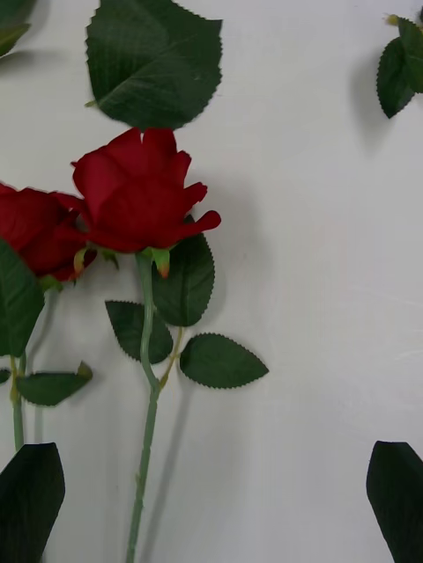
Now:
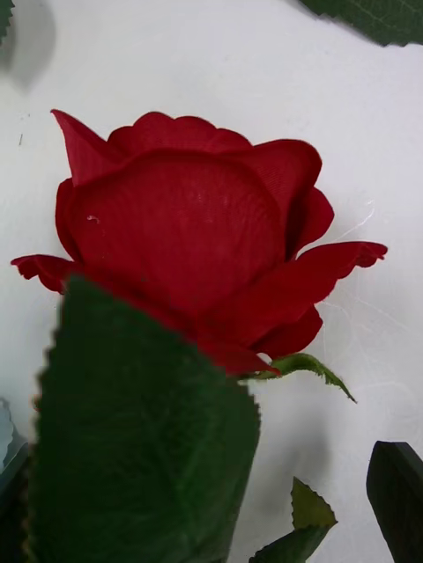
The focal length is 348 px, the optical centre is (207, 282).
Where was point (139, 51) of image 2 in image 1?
[26, 137]
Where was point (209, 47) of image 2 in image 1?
[58, 135]
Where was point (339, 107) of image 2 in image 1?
hidden
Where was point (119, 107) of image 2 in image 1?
[14, 166]
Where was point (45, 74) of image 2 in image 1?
out of view
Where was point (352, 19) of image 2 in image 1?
[126, 121]
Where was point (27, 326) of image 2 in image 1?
out of view
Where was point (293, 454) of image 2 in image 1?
[79, 344]
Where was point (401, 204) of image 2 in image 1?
hidden
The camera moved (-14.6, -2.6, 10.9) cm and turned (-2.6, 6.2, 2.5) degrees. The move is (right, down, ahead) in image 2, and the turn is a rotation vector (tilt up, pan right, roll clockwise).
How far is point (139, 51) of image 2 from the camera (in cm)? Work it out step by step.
Match in image 1: (26, 137)
Lens distortion: too large to triangulate
Depth by eye ~ 13.5 cm
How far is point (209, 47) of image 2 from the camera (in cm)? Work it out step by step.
Match in image 1: (58, 135)
Lens distortion: too large to triangulate
Depth by eye ~ 13.4 cm
